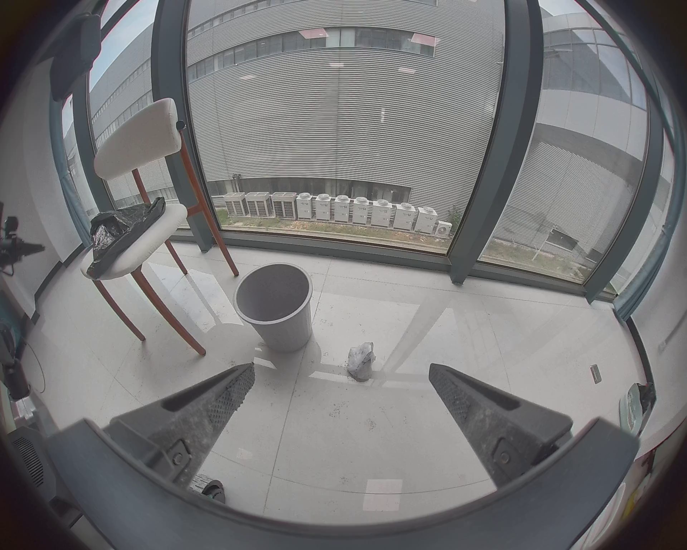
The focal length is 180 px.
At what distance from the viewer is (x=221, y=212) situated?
3.204 feet

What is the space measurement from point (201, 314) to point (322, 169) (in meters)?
0.834

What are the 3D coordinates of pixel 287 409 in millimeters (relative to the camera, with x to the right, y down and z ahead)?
(-163, 398, 473)

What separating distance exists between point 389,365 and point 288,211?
85.3 centimetres

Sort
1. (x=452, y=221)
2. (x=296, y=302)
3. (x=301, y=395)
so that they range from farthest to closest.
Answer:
(x=452, y=221) → (x=296, y=302) → (x=301, y=395)

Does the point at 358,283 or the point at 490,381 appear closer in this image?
the point at 490,381

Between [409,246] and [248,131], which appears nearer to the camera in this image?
[248,131]

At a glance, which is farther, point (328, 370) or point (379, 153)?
point (379, 153)

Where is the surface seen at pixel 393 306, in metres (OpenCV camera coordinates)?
(0.215, 0.127, 0.766)

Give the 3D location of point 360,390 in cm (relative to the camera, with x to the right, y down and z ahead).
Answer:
(5.7, 35.8, 52.6)

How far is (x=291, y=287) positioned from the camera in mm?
607

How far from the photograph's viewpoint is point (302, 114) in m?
0.607

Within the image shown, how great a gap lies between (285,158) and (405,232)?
682mm

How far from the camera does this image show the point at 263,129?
2.152 feet

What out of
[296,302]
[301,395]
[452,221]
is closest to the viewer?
[301,395]

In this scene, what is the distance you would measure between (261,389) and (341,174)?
89.4cm

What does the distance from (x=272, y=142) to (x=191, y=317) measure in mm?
853

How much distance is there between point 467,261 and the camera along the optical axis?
0.781m

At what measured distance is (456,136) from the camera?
0.569m

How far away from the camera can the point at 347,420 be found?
0.459 m

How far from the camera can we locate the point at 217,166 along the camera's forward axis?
0.784m

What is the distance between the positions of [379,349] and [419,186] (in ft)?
2.315

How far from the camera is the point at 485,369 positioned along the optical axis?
553 mm
